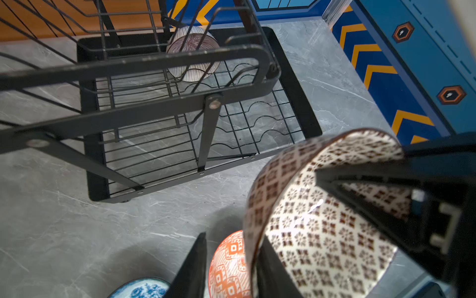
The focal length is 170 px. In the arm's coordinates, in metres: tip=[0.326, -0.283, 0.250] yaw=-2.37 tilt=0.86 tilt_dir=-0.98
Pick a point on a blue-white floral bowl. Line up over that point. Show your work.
Blue-white floral bowl: at (146, 287)
Going straight down, the gripper lands at: (204, 224)
Gap right in the image: about -0.083 m
Gap up in the image: about -0.080 m
Image right, in the arm's axes = (cos(yaw), sin(yaw)) = (cos(-2.37), sin(-2.37)) = (-0.717, -0.697)
Image up, in the arm's axes = (-sin(yaw), cos(yaw)) = (0.697, -0.717)
Move = gap right * image right + gap up * image up = -0.083 * (-0.717, -0.697) + (-0.080) * (0.697, -0.717) = (0.004, 0.115) m
Target = tip + move = (0.326, -0.283) + (0.004, 0.115) = (0.330, -0.168) m
Distance to move = sqrt(0.004^2 + 0.115^2) = 0.115 m
Lined up before the move (within 0.02 m)? 0.115 >= 0.02, so no
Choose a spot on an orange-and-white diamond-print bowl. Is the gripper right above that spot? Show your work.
Orange-and-white diamond-print bowl: at (228, 276)
Going straight down, the gripper lands at: (204, 224)
Gap right in the image: about 0.044 m
Gap up in the image: about -0.075 m
Image right, in the arm's axes = (cos(yaw), sin(yaw)) = (cos(-2.37), sin(-2.37)) = (-0.717, -0.697)
Image up, in the arm's axes = (-sin(yaw), cos(yaw)) = (0.697, -0.717)
Move = gap right * image right + gap up * image up = 0.044 * (-0.717, -0.697) + (-0.075) * (0.697, -0.717) = (-0.084, 0.023) m
Target = tip + move = (0.326, -0.283) + (-0.084, 0.023) = (0.242, -0.260) m
Distance to move = sqrt((-0.084)^2 + 0.023^2) = 0.087 m
Lined up (within 0.02 m)? 0.087 >= 0.02, so no
